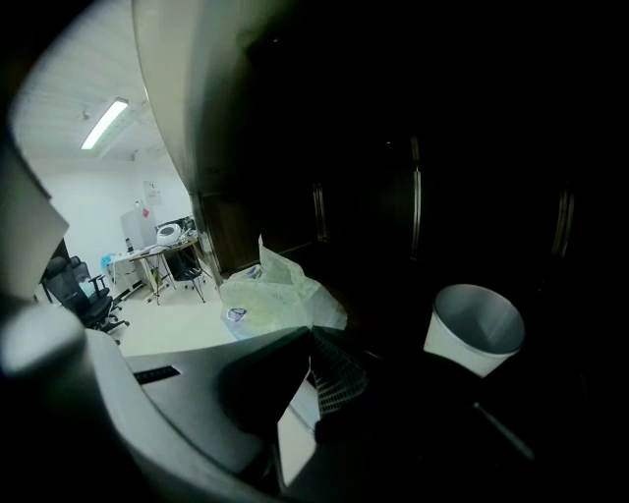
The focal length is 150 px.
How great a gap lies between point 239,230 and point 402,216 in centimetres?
44.4

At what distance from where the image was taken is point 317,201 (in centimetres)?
55.2

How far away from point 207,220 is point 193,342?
132.2cm

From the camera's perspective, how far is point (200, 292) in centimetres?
161.4

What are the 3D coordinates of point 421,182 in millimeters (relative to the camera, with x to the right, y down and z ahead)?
(243, -155, 274)

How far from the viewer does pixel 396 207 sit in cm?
33.7

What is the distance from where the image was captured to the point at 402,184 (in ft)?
1.01

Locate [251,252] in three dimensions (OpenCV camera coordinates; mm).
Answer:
(-193, 7, 434)

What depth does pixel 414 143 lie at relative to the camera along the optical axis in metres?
0.26

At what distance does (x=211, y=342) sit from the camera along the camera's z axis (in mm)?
971

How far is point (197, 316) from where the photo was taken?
123.9 cm

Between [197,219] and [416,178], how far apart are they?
0.55m

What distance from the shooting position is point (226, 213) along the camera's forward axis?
37.2 cm

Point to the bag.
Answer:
(270, 295)
